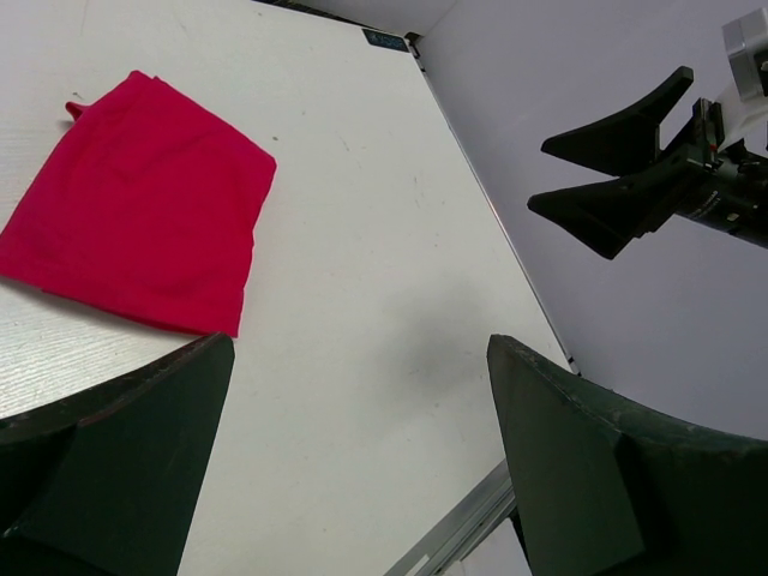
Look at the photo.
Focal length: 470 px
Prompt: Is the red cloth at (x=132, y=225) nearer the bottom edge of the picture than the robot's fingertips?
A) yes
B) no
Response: B) no

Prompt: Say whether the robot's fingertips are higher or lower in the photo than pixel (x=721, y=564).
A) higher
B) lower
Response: A) higher

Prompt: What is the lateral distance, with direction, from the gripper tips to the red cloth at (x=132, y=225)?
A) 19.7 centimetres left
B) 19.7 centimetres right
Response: A) 19.7 centimetres left

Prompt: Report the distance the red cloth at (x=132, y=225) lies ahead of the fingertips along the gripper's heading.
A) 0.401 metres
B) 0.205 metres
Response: B) 0.205 metres

